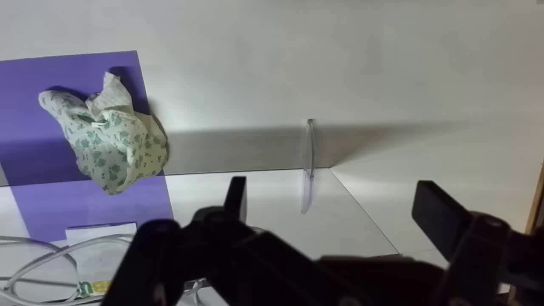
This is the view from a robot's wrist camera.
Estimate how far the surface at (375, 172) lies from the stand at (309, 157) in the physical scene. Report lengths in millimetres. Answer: I'd say 152 millimetres.
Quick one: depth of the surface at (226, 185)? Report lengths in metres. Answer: 0.615 metres, roughly.
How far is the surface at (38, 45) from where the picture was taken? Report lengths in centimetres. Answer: Close to 48.6 centimetres.
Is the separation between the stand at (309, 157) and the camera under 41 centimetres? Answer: No
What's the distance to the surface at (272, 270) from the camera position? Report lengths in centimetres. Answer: Approximately 8.3 centimetres.
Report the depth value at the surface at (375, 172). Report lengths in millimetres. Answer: I'd say 661 millimetres.
